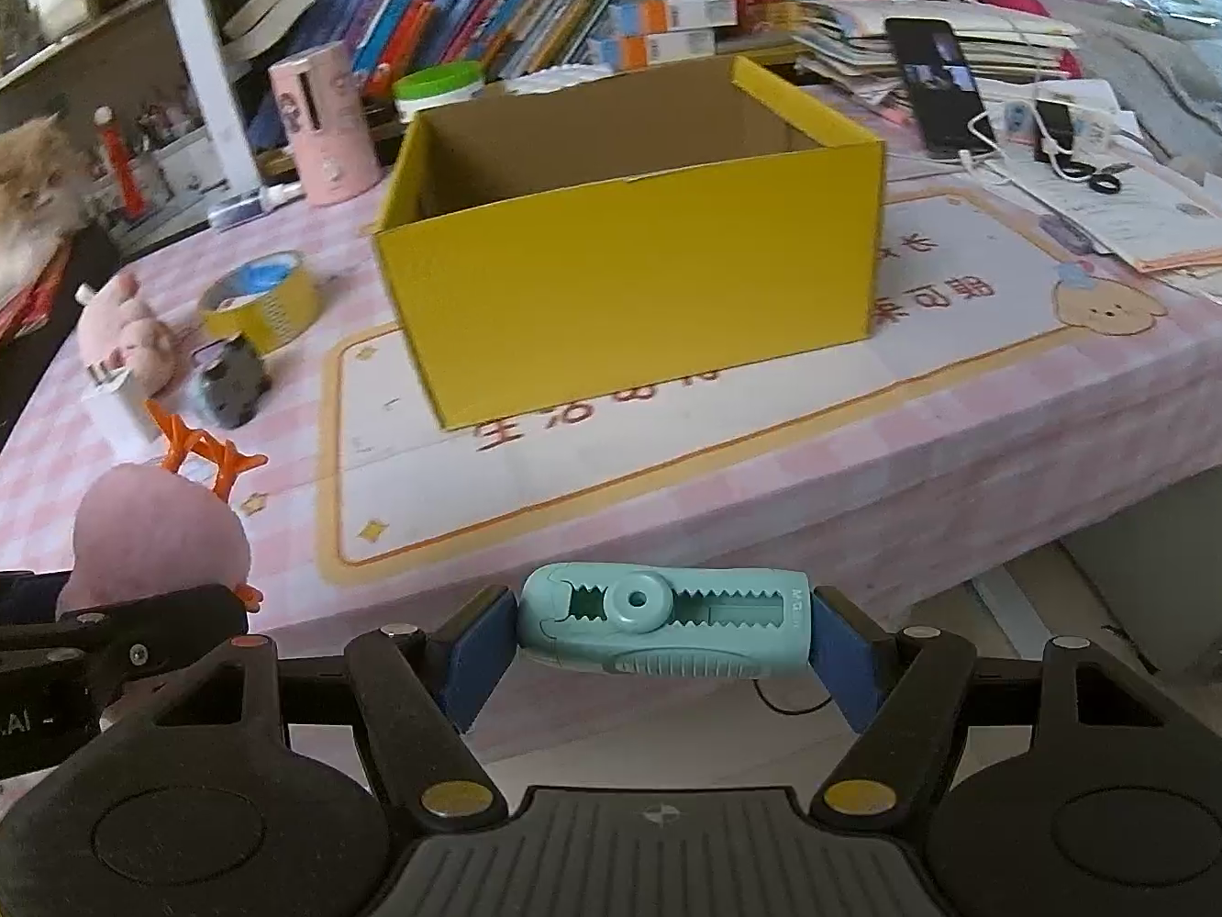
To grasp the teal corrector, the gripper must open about 20 mm.
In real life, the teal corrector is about 53 mm long.
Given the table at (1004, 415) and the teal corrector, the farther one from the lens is the table.
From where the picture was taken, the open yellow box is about 309 mm away.
